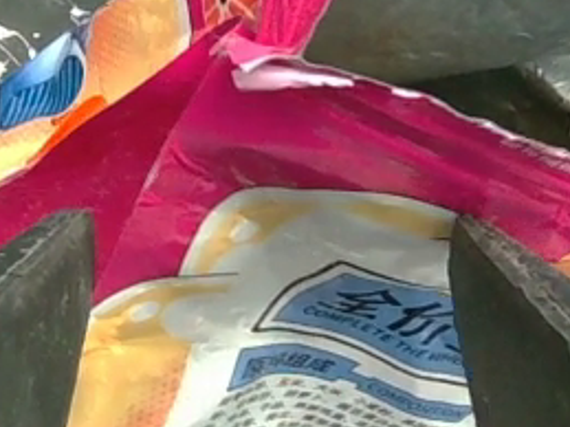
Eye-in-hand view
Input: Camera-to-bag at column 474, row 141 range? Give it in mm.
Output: about 129 millimetres
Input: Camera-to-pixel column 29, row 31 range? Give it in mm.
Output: about 432 millimetres
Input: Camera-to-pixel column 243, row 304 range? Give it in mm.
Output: about 161 millimetres
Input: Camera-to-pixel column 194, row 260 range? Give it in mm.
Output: about 147 millimetres
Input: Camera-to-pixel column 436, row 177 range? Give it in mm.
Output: about 135 millimetres
